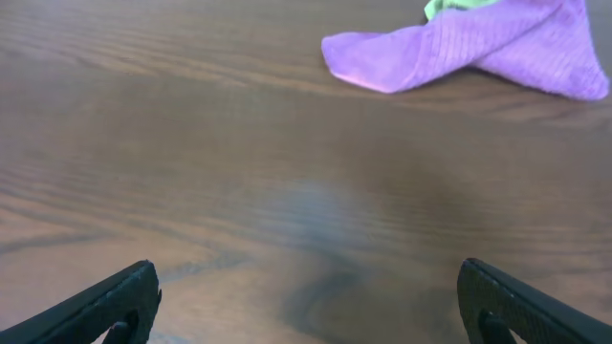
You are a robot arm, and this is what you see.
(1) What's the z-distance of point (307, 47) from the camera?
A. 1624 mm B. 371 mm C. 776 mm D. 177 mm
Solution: B
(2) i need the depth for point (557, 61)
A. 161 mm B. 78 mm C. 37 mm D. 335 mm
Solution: D
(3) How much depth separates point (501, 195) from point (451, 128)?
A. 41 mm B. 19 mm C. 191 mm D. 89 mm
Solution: A
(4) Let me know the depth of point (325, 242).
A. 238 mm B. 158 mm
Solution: A
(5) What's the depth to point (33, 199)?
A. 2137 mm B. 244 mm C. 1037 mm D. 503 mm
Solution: B
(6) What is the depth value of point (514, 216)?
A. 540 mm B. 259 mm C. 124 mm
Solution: B
